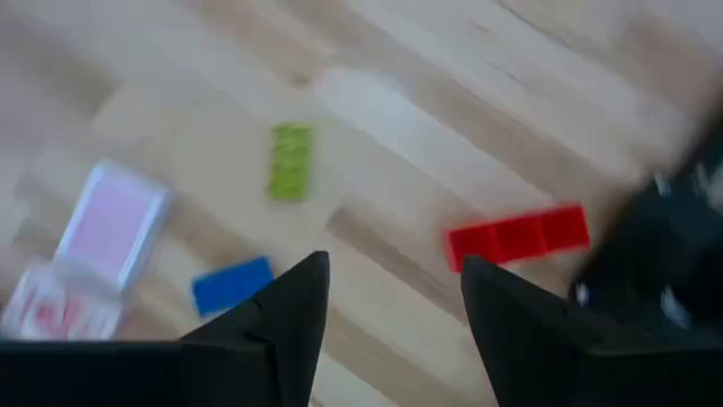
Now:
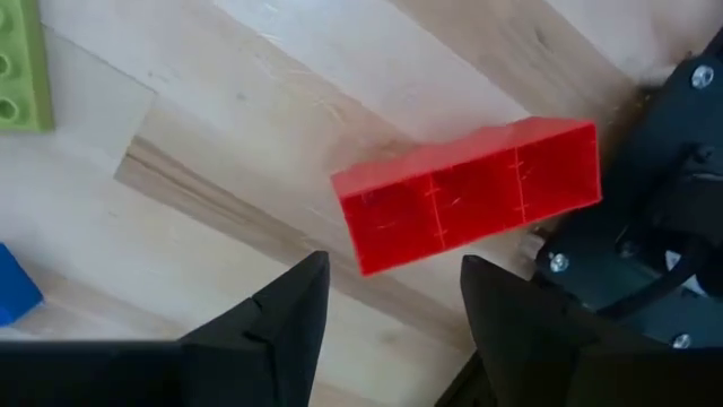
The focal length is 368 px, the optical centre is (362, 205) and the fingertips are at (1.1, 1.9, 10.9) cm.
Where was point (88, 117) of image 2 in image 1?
[320, 195]
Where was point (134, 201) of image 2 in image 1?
[332, 240]
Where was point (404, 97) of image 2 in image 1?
[479, 191]
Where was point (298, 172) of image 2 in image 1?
[419, 230]
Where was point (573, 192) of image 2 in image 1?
[573, 239]
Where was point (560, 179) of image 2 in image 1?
[568, 231]
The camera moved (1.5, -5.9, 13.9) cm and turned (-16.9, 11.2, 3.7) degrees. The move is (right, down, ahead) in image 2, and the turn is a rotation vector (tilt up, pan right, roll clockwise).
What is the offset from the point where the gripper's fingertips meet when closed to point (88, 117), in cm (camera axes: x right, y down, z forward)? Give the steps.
Same point in image 1: (320, 195)
Lens distortion: small
With the camera's turn undone = (320, 195) rotated by (16.9, -11.2, -3.7) degrees = (235, 84)
Shift in x = 235 - 88 = 147 px
Pixels from centre = 235 - 362 = -127 px
Depth = (focal length * move right - pixels from centre * move ahead) / shift = (368 * 1.5 - (-127) * 13.9) / 147 = (552 - (-1765.3)) / 147 = 2317.3 / 147 = 15.8 cm
Right of the camera = (x - centre x) * depth / focal length = (88 - 362) * 15.8 / 368 = -11.8 cm
Down from the camera = (y - centre y) * depth / focal length = (117 - 205) * 15.8 / 368 = -3.8 cm
From the fingertips = (right, down, depth) - fingertips = (-11.8, -3.8, 15.8) - (1.1, 1.9, 10.9) = (-12.9, -5.7, 4.9) cm
Between the fingers? no
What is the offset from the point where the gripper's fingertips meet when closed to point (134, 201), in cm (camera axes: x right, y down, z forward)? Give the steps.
Same point in image 1: (332, 240)
Lens distortion: small
With the camera's turn undone = (332, 240) rotated by (16.9, -11.2, -3.7) degrees = (255, 134)
Shift in x = 255 - 134 = 121 px
Pixels from centre = 255 - 362 = -107 px
Depth = (focal length * move right - pixels from centre * move ahead) / shift = (368 * 1.5 - (-107) * 13.9) / 121 = (552 - (-1487.3)) / 121 = 2039.3 / 121 = 16.9 cm
Right of the camera = (x - centre x) * depth / focal length = (134 - 362) * 16.9 / 368 = -10.5 cm
Down from the camera = (y - centre y) * depth / focal length = (201 - 205) * 16.9 / 368 = -0.2 cm
From the fingertips = (right, down, depth) - fingertips = (-10.5, -0.2, 16.9) - (1.1, 1.9, 10.9) = (-11.6, -2.1, 6.0) cm
Between the fingers? no
